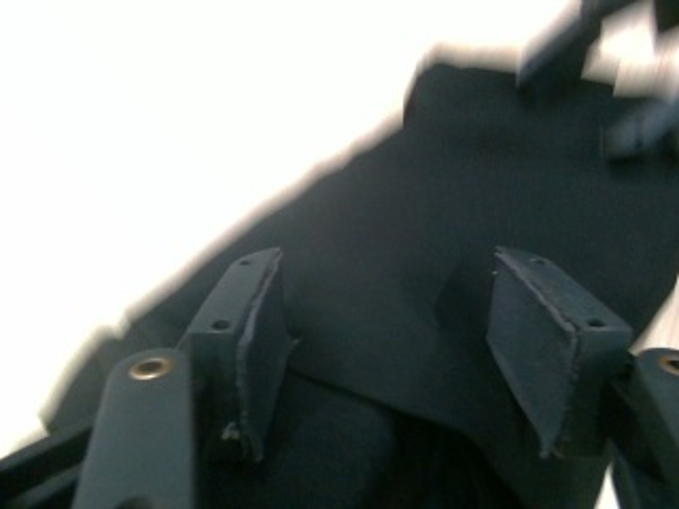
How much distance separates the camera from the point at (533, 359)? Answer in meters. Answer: Estimated at 0.085 meters.
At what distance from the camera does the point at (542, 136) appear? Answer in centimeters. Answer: 25.2 centimeters or so.
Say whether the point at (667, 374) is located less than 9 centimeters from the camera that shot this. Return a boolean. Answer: true
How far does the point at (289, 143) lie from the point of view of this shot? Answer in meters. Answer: The depth is 0.281 meters.
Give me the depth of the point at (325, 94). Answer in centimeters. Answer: I'd say 31.3 centimeters.
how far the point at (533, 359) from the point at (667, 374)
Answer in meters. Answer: approx 0.024 meters
